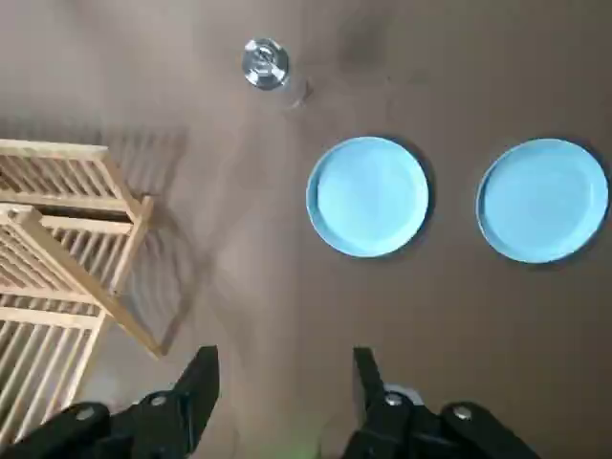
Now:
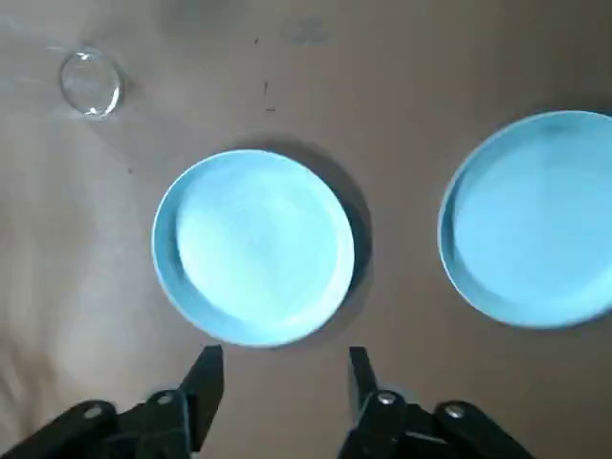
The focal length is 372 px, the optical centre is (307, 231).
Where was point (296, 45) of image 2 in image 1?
[410, 83]
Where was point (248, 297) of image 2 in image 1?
[356, 228]
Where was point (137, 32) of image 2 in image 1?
[321, 65]
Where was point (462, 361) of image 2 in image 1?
[481, 283]
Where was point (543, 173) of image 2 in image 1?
[541, 171]
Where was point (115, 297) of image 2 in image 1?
[271, 220]
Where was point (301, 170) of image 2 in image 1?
[402, 152]
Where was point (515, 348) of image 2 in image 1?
[515, 278]
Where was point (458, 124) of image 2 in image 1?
[495, 138]
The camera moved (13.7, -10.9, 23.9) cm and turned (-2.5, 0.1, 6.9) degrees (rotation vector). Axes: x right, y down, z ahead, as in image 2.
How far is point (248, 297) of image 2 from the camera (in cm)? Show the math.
Same point in image 1: (356, 228)
Lens distortion: small
Corrected for the turn = (356, 228) rotated by (2.5, -0.1, -6.9) degrees = (354, 206)
Shift in x = 354 − 248 = 106 px
Pixels from centre = 354 − 307 = 47 px
Depth = (focal length × move right − pixels from centre × move ahead) ÷ shift = (372 × 13.7 − 47 × 23.9) ÷ 106 = (5096.4 − 1123.3) ÷ 106 = 3973.1 ÷ 106 = 37.5 cm
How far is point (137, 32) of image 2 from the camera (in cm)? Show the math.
Same point in image 1: (321, 65)
Lens distortion: small
Corrected for the turn = (321, 65) rotated by (2.5, -0.1, -6.9) degrees = (299, 45)
Shift in x = 299 − 137 = 162 px
Pixels from centre = 299 − 307 = -8 px
Depth = (focal length × move right − pixels from centre × move ahead) ÷ shift = (372 × 13.7 − (-8) × 23.9) ÷ 162 = (5096.4 − (-191.2)) ÷ 162 = 5287.6 ÷ 162 = 32.6 cm
